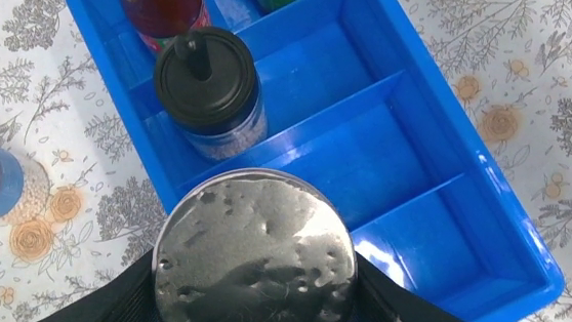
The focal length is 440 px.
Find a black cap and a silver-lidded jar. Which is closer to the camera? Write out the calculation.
Black cap: at (206, 79), depth ≈ 25.7 cm
Silver-lidded jar: at (254, 255), depth ≈ 11.7 cm
Depths: 11.7 < 25.7
Closer: silver-lidded jar
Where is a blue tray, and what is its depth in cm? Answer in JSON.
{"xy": [372, 132], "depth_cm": 35.9}
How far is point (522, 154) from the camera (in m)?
0.355
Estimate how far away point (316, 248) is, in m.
0.117
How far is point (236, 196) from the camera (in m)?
0.117
